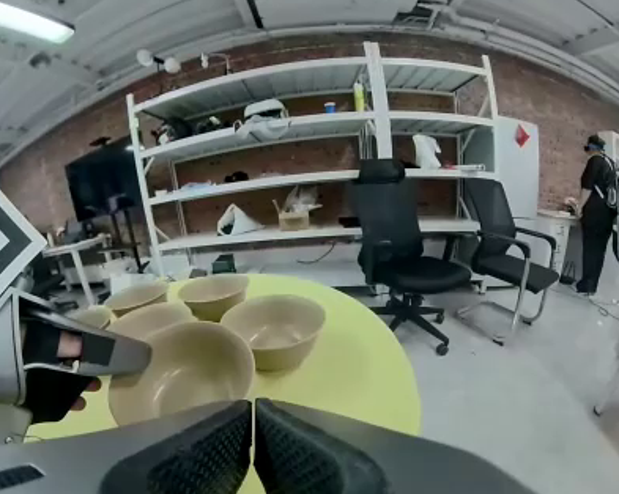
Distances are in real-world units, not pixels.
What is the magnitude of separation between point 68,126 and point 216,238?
3035 millimetres

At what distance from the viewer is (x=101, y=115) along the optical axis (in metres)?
2.22

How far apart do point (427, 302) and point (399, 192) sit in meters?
0.96

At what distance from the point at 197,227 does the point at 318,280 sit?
156.0 cm

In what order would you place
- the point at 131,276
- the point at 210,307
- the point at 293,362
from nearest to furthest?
the point at 293,362
the point at 210,307
the point at 131,276

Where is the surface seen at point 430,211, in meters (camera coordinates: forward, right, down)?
(2.584, 1.314, -0.401)

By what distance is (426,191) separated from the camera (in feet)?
8.33

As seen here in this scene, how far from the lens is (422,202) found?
256.5cm

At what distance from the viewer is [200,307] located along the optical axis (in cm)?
30.4

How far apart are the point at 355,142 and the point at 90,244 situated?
3.24 m

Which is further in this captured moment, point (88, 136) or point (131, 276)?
point (88, 136)

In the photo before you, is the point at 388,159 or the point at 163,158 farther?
the point at 163,158

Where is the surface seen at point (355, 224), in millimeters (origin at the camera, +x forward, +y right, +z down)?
(2081, 388, -195)

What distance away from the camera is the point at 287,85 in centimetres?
204.6

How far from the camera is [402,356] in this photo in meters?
0.26

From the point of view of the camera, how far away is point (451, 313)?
71.30 inches

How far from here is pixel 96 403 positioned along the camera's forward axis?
0.16 metres

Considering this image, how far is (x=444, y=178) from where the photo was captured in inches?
98.72

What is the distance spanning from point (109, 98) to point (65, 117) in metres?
0.82

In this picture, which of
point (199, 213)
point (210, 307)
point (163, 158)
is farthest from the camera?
point (199, 213)

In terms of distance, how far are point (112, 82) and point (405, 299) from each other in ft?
12.70

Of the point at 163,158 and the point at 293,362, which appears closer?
the point at 293,362

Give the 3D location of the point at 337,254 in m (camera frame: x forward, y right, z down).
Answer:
(2.663, 0.312, 0.074)
